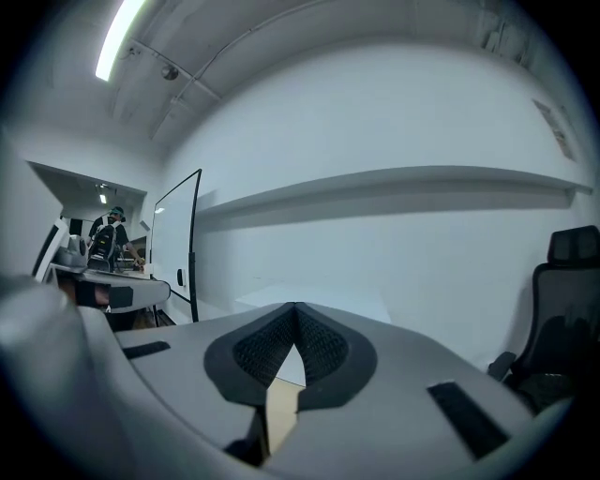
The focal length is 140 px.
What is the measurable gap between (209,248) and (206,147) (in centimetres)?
97.3

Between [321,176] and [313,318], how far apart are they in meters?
0.61

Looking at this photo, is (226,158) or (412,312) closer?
(412,312)

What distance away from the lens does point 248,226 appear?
3.141ft

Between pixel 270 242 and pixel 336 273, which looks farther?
pixel 270 242

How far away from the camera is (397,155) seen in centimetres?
46.1

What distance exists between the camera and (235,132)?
0.92m

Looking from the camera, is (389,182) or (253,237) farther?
(253,237)

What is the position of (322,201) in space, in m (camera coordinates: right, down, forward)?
(0.133, -0.185, 0.746)

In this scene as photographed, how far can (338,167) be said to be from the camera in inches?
22.22

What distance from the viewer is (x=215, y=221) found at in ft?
3.74

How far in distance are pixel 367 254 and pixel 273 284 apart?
0.56m

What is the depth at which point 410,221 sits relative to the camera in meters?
0.56

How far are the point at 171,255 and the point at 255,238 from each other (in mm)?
734

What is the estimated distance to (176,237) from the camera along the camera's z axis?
34.15 inches

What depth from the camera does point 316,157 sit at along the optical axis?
61.2 centimetres

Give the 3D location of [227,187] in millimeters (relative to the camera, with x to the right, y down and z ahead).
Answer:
(-471, -322, 861)
